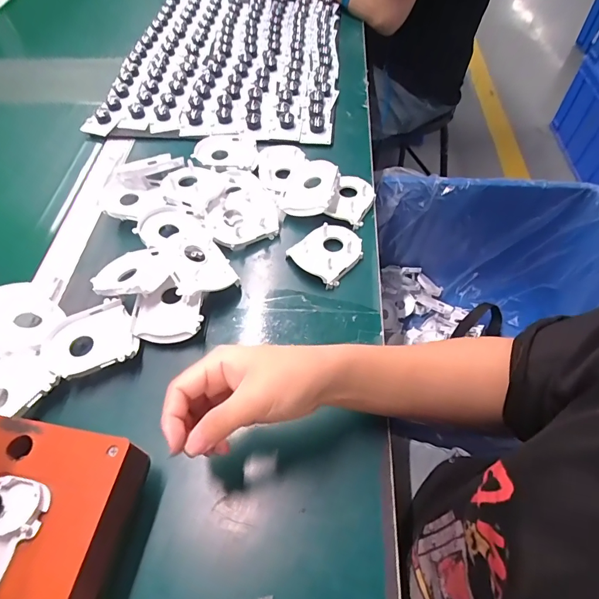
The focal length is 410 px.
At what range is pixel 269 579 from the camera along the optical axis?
0.986 ft

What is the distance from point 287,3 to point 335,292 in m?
0.671

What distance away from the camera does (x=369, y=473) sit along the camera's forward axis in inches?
13.64

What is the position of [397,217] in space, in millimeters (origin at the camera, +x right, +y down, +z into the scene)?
(200, -168, 832)

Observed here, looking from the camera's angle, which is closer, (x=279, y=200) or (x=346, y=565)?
(x=346, y=565)

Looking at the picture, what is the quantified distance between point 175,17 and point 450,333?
0.807 m

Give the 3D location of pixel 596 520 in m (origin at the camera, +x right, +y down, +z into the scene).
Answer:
(0.137, 0.102, 0.187)

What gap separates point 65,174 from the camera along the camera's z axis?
611 mm

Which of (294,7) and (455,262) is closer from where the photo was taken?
(294,7)

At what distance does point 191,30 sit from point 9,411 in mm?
696

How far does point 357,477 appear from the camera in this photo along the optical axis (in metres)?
0.346

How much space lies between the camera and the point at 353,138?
0.610 metres

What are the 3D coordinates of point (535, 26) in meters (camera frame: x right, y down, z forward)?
(1.136, -1.313, 1.948)

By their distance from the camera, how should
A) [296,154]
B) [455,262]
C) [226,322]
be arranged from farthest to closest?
1. [455,262]
2. [296,154]
3. [226,322]

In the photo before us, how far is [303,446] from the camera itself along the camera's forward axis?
0.367 meters

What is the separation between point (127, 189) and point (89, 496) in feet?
1.201

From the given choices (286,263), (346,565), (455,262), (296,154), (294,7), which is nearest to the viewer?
(346,565)

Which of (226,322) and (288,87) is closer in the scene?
(226,322)

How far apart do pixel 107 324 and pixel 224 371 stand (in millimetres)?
190

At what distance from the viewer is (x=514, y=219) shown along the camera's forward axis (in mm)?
810

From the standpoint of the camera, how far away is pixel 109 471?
28.1 cm

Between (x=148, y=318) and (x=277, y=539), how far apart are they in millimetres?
232

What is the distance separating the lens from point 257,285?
0.451m
